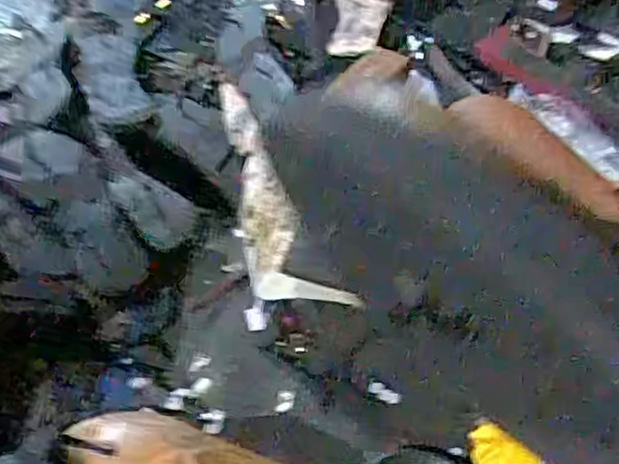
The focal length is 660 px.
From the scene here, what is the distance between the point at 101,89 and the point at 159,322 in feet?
1.048

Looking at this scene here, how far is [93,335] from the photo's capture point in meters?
0.718

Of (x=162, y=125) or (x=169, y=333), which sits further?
(x=162, y=125)

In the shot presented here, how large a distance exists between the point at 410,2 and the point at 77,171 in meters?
0.556

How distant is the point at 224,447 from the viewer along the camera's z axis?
22.91 inches

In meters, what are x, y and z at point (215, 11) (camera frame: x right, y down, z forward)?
(-0.133, -0.315, 1.038)

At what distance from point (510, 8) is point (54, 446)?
0.814m

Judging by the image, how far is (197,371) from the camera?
0.706 metres

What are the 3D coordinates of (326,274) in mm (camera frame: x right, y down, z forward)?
(19, 45, 664)

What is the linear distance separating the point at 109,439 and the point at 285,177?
313mm

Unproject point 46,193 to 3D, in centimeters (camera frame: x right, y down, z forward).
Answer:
(-28.0, -3.6, 75.6)

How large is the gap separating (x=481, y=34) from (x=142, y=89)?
19.87 inches

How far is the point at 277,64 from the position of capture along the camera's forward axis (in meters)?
0.886

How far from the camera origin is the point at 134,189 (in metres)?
0.793

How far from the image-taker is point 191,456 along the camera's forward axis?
563 millimetres

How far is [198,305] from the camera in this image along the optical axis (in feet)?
2.461

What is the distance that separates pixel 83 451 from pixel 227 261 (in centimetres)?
26.0

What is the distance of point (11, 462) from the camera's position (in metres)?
0.598

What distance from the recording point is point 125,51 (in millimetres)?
976
